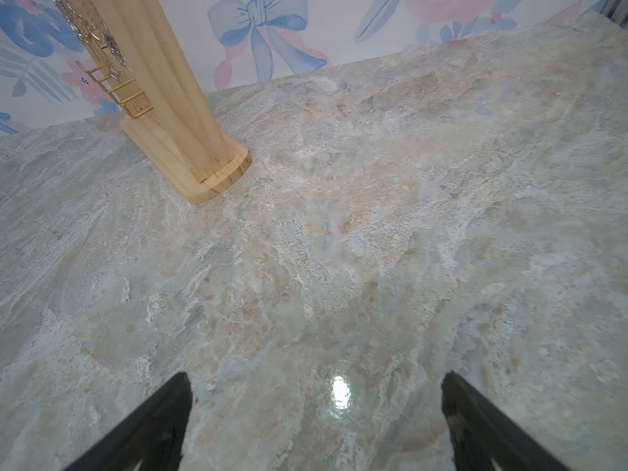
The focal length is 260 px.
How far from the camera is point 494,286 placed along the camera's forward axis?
0.650ft

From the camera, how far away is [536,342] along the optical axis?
17.4cm

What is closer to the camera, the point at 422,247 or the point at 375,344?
the point at 375,344

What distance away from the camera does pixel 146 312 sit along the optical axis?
239mm

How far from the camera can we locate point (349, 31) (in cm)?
39.6

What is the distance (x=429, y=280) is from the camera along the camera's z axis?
0.687 ft

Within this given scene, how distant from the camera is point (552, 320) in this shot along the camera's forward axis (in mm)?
179

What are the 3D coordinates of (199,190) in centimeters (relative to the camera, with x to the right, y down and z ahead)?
(-12.6, -4.6, 29.3)

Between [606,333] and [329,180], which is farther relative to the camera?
[329,180]

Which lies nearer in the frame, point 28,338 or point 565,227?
point 565,227

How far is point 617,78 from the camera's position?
297 mm

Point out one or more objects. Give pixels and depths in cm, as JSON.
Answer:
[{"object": "jewelry display stand", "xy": [164, 73], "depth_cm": 23.0}]

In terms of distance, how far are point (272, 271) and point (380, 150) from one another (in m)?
0.177

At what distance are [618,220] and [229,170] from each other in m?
0.361

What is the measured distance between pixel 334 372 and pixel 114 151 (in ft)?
1.373

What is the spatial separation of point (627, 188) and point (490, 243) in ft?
0.434

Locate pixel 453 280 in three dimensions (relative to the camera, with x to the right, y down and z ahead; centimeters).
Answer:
(11.0, 3.4, 20.6)

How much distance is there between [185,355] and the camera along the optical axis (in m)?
0.212
